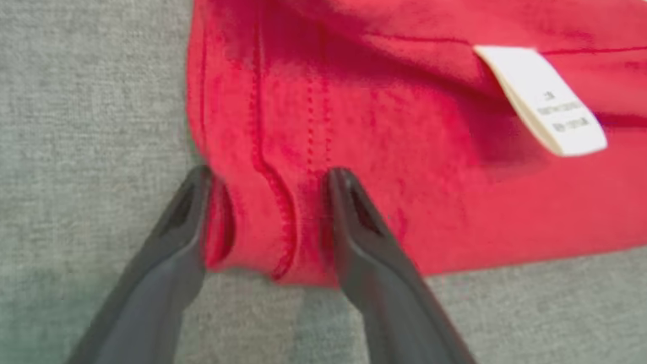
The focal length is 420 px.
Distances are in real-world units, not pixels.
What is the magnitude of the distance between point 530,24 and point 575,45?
20 millimetres

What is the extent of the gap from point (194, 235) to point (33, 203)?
0.119 feet

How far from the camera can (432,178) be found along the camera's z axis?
0.118 meters

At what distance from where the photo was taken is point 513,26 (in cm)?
12.6

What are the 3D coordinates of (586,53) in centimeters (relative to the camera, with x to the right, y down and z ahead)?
(8.2, -4.0, 14.0)

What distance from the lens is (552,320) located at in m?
0.128

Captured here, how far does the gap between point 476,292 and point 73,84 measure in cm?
11.5

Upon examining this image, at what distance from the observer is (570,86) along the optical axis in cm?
13.1

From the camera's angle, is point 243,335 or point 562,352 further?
point 562,352

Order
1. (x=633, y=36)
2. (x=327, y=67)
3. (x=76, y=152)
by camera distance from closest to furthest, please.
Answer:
(x=76, y=152) < (x=327, y=67) < (x=633, y=36)

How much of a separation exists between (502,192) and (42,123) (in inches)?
4.75

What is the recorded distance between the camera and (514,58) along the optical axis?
118mm

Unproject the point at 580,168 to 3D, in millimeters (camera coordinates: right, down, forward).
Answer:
(78, -4, 139)

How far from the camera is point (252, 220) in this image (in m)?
0.094

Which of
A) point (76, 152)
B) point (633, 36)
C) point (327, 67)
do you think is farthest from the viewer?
point (633, 36)

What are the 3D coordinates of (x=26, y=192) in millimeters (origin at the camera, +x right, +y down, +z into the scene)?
(-62, 2, 78)

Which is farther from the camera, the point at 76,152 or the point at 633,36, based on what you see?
the point at 633,36

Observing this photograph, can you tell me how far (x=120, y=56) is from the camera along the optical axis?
91 millimetres

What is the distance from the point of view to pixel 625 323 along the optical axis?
0.458 feet

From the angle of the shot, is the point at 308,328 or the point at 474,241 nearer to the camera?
the point at 308,328

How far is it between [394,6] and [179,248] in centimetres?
7.4

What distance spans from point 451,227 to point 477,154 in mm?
23

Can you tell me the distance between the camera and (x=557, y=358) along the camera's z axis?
12.7 cm
